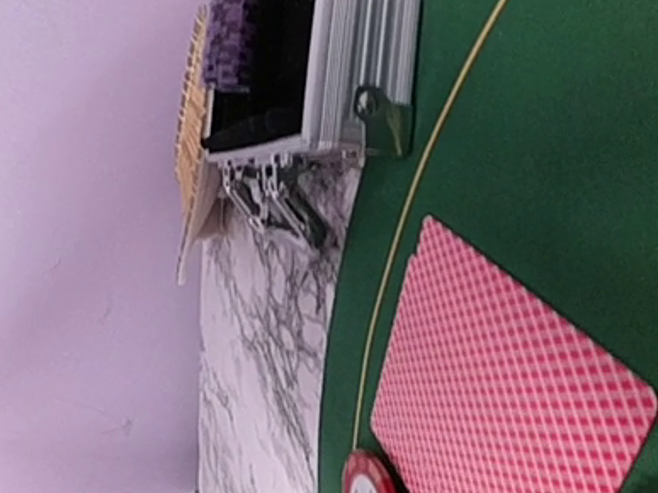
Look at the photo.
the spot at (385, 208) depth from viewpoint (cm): 18.4
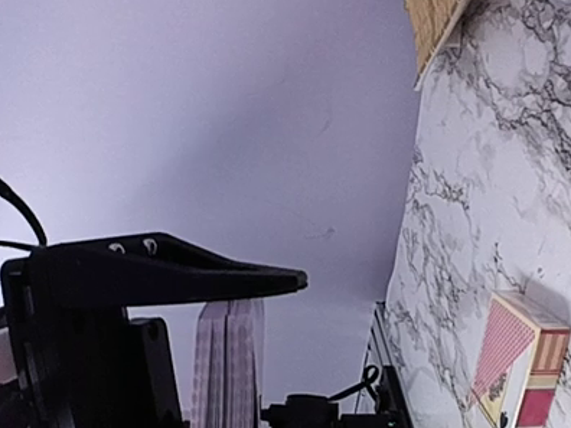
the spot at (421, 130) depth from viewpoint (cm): 52.4
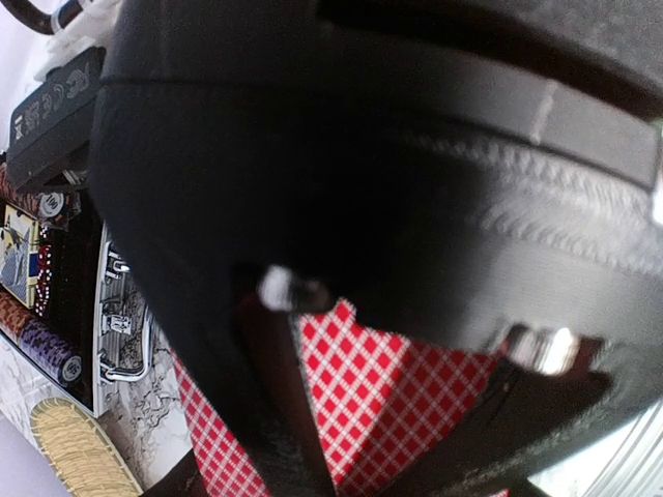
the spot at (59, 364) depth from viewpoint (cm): 22.9
